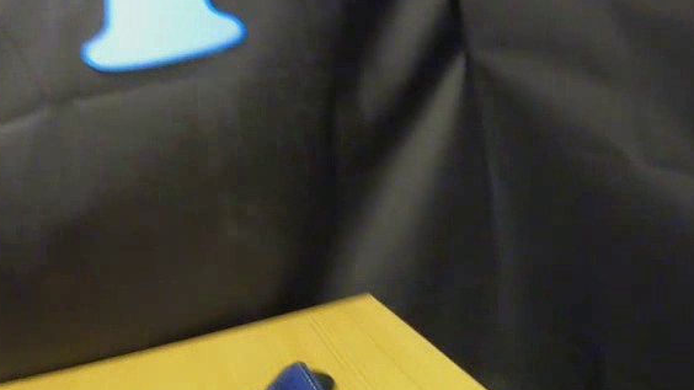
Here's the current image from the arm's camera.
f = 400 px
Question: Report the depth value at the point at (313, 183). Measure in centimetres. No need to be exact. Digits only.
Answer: 48

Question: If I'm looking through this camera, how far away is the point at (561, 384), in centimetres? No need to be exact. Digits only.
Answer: 52

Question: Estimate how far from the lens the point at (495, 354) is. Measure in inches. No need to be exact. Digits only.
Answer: 25

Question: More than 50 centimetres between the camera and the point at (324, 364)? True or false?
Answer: False

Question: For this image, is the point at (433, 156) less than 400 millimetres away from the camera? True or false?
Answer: False

